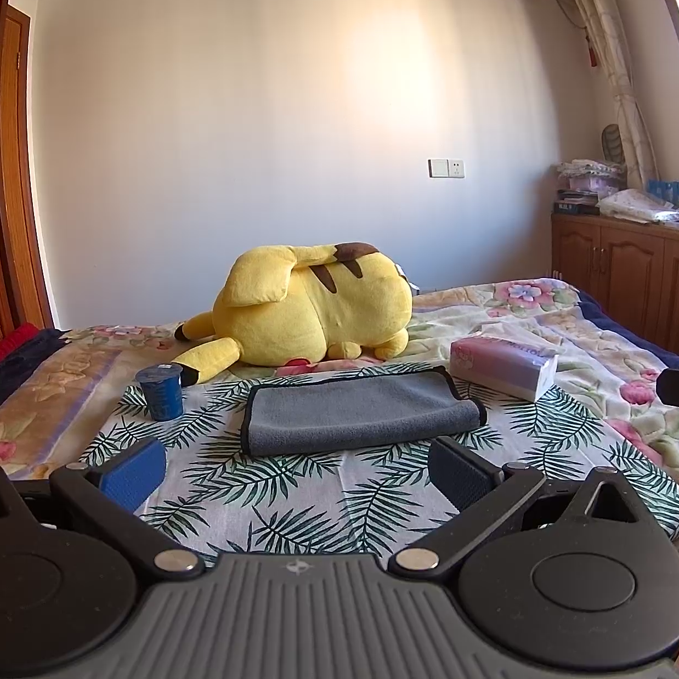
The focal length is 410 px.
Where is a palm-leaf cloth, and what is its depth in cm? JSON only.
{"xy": [296, 493], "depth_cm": 37.4}
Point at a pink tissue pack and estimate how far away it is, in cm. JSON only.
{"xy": [504, 367], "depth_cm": 50.9}
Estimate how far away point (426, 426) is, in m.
0.438
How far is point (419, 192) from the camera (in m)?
1.600
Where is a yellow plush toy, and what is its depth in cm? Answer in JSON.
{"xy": [312, 309], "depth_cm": 72.2}
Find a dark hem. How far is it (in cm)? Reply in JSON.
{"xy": [244, 430], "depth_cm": 45.1}
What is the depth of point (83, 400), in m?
0.601
